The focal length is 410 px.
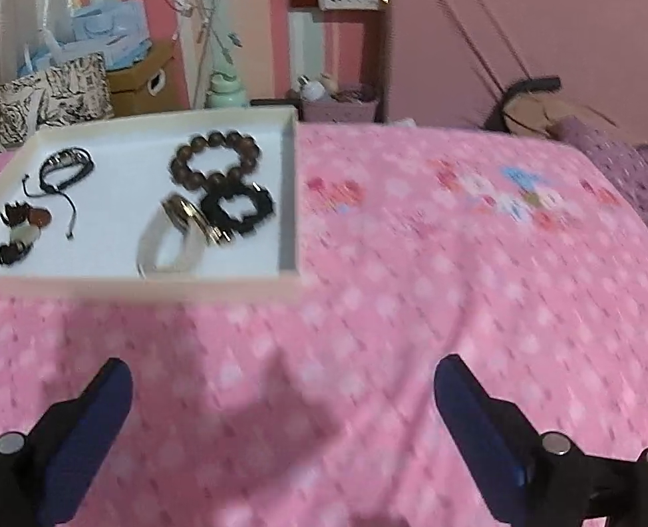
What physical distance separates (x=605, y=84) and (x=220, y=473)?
126.0 cm

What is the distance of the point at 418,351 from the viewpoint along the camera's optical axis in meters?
0.261

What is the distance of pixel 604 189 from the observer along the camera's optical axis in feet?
1.303

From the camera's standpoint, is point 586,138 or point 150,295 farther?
point 586,138

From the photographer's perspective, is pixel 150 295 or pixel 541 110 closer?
pixel 150 295

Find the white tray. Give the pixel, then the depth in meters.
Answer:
[119,281], 0.256 meters

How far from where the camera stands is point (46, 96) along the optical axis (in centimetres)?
57.9

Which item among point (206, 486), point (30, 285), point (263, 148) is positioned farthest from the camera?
point (263, 148)

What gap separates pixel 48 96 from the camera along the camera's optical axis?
1.904ft

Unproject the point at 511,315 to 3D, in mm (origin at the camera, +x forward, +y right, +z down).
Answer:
(276, 137, 39)

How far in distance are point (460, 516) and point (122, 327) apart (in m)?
0.252

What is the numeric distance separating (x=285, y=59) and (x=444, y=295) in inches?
35.61

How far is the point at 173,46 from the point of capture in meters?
0.912

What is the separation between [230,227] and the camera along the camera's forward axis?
0.322 m

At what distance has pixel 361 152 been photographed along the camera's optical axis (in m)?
0.411

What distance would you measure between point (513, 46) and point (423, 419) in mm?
960

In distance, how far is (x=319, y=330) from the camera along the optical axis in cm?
27.4

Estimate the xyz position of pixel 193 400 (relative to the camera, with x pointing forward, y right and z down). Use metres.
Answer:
(0.233, -0.078, 0.085)

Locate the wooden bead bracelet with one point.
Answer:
[215, 158]
